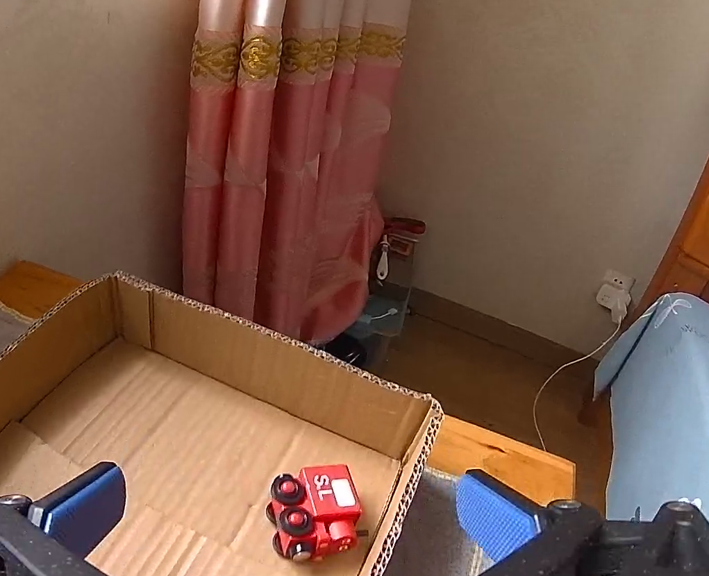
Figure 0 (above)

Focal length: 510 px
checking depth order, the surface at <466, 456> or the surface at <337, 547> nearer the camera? surface at <337, 547>
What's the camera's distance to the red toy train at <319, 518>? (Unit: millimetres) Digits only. 260
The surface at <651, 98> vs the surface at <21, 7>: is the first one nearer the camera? No.
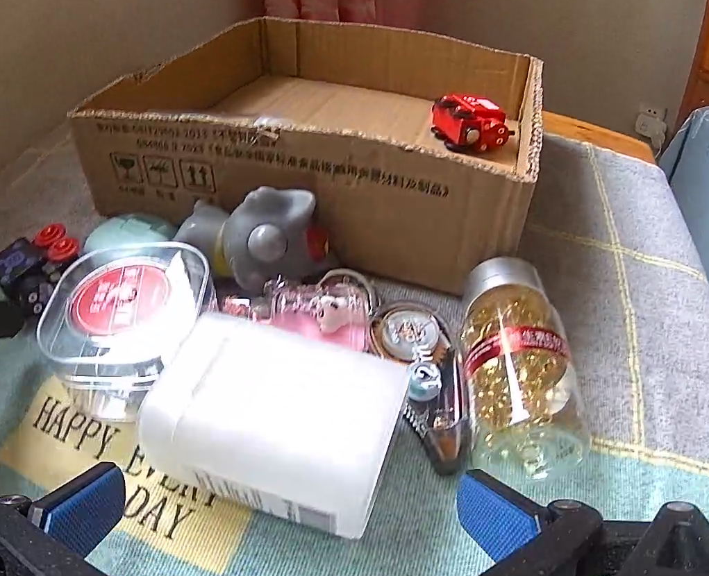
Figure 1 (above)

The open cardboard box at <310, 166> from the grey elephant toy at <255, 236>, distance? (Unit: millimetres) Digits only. 43
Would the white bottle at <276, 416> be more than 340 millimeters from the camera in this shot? No.
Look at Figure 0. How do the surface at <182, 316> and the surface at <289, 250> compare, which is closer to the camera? surface at <182, 316>
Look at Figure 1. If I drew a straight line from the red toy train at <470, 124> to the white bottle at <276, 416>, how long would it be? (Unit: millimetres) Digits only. 259
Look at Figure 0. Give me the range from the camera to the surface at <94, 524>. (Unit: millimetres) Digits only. 97
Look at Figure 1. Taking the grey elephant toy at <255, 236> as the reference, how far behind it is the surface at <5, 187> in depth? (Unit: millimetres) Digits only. 120
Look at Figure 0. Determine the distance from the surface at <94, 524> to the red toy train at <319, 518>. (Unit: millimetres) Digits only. 183
